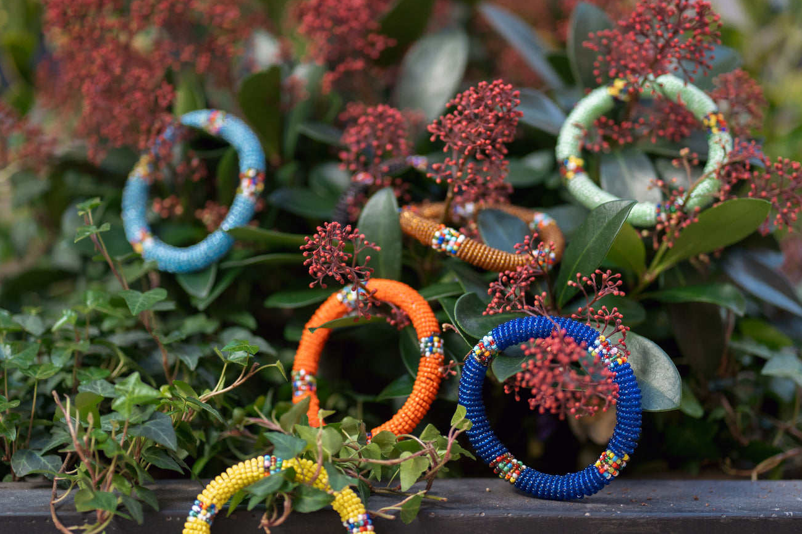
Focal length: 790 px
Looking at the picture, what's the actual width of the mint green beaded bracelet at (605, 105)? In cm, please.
7.7 cm
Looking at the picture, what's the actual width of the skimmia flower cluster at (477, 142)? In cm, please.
3.8 cm
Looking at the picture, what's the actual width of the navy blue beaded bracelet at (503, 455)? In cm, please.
8.3 cm
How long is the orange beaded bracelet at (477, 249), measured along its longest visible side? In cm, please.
7.9 cm
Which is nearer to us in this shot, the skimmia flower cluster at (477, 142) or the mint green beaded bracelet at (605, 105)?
the skimmia flower cluster
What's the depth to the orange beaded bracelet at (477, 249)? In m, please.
0.377 m
